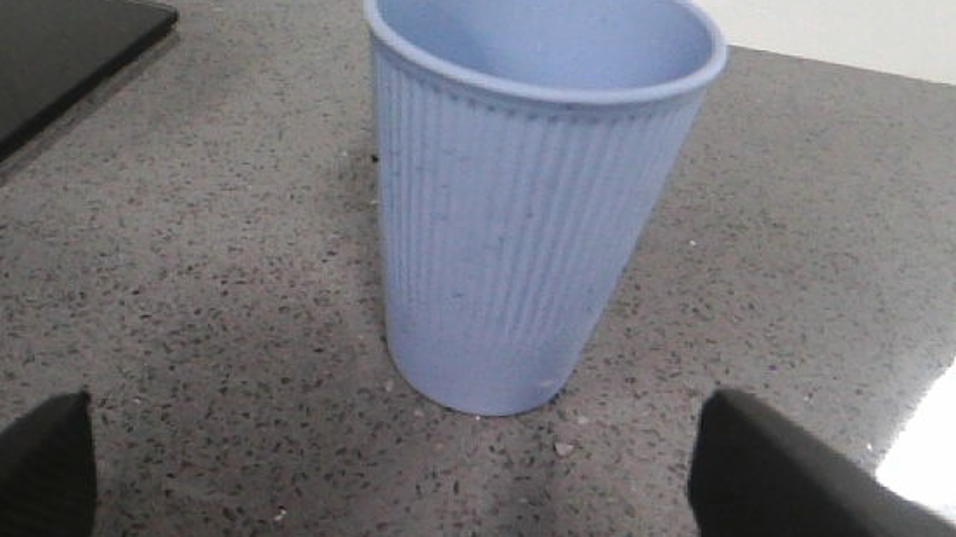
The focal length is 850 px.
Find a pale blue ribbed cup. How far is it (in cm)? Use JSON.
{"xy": [480, 40], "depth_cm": 22.9}
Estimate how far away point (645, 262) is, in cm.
30.3
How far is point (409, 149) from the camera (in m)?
0.185
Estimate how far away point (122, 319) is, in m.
0.256
